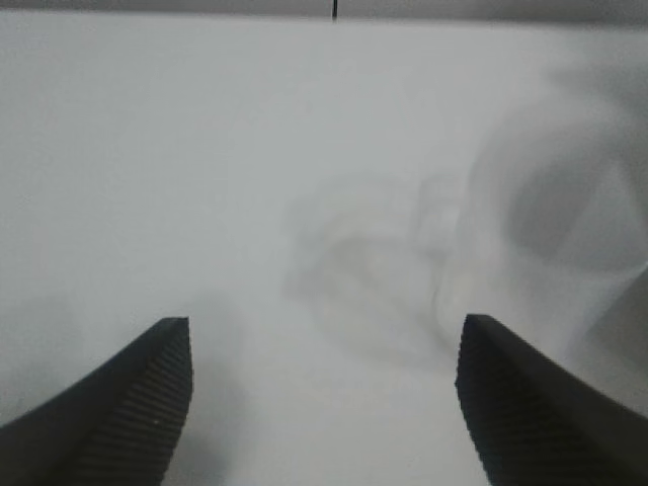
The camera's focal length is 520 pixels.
Please compute the straight-line distance between the surface at x=287, y=394 and the surface at x=255, y=34. (in centimeters) Number only.
=> 25.2
Does the surface at x=169, y=151 or the surface at x=123, y=460 sit farther from the camera?
=> surface at x=169, y=151
Estimate the camera's range to the surface at x=448, y=103. (in centimeters) Number only.
=> 32.3
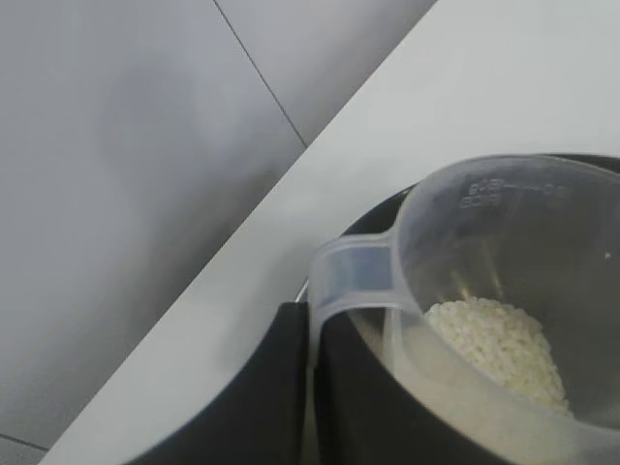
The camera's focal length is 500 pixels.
Please compute the straight-line distance between the surface at x=115, y=443 and the surface at x=121, y=162. (in centimeters) Number only.
=> 21.0
Does the surface at x=168, y=413 or the surface at x=79, y=325 sit farther from the camera?
=> surface at x=79, y=325
Estimate the camera's range to the surface at x=115, y=443. (in centimeters) Number only.
=> 34.6
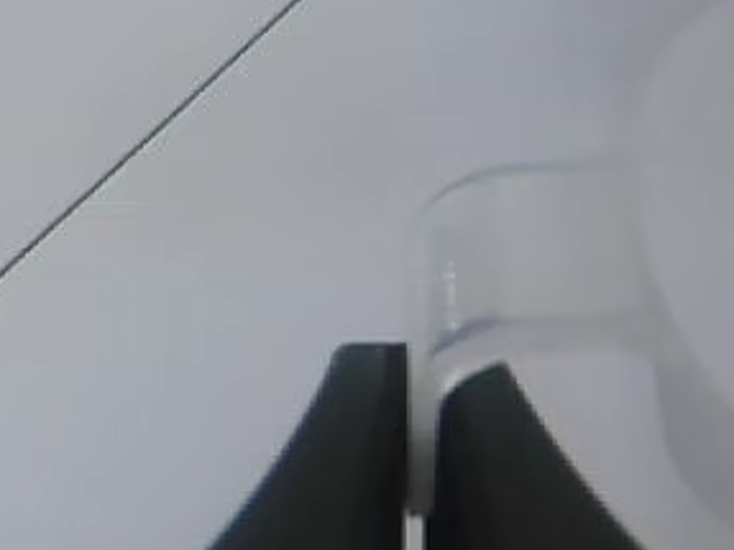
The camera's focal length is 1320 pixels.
Please compute the straight-line distance between the surface at x=331, y=44 and the surface at x=182, y=129. (in centimeters) Number only.
=> 5.2
Does the surface at x=338, y=49 or the surface at x=285, y=546 sit farther from the camera?
=> surface at x=338, y=49
Estimate the camera's range to the surface at x=124, y=29. (in centimeters) Number only.
=> 41.5
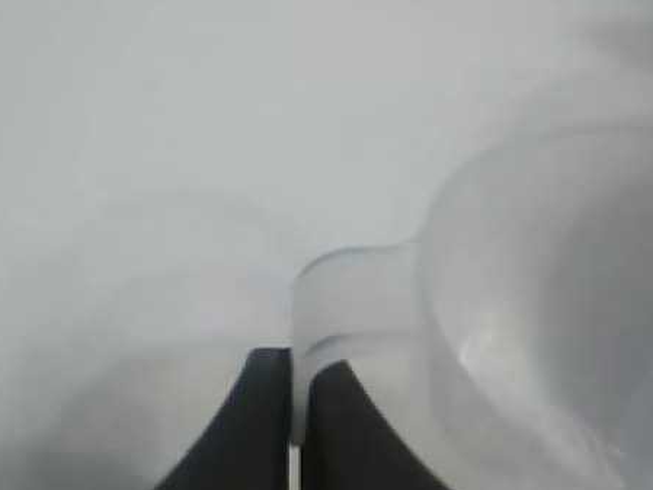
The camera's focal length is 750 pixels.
Please compute the straight-line distance between the surface at x=451, y=477 and the surface at x=221, y=38. (in centimeters) Number only.
=> 17.0
Does the surface at x=451, y=477 or the surface at x=323, y=127 sit farther from the camera?
=> surface at x=323, y=127
Estimate the camera's range to the surface at x=221, y=38. (in centimeters) Number only.
=> 27.4
